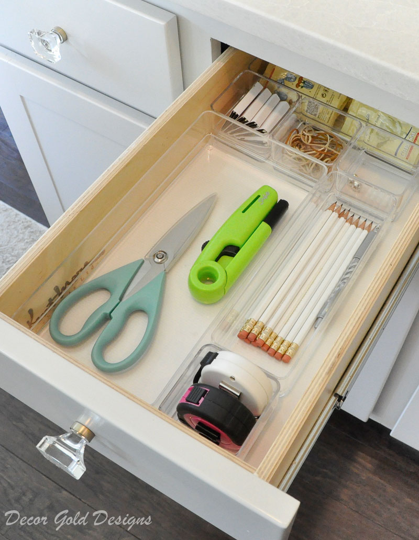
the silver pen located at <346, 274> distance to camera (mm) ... 852
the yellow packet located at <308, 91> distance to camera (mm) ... 968
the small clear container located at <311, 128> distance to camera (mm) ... 977
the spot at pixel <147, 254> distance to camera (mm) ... 879
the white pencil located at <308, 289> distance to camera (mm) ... 849
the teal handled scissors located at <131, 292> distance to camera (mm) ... 857
